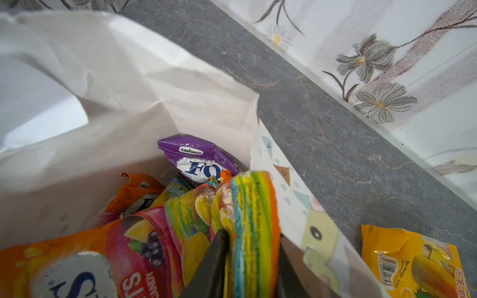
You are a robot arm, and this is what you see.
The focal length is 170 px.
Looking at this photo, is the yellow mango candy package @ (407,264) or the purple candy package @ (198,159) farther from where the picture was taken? The yellow mango candy package.
